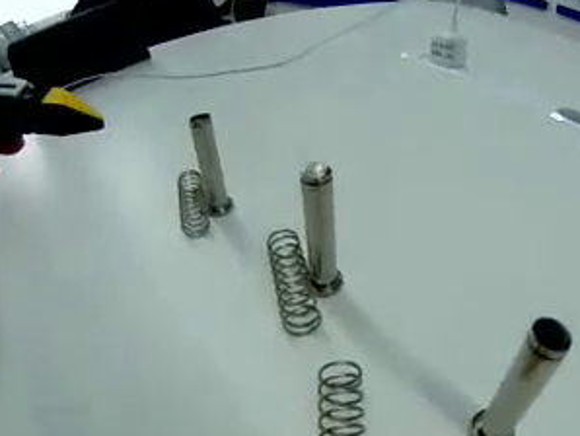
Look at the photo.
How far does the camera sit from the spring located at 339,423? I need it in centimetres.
It's 12.5 cm away.
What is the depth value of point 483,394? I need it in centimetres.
Approximately 12.5 cm.
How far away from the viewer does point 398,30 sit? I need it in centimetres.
Around 62.5 cm.
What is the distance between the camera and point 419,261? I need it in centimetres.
18.4 cm.
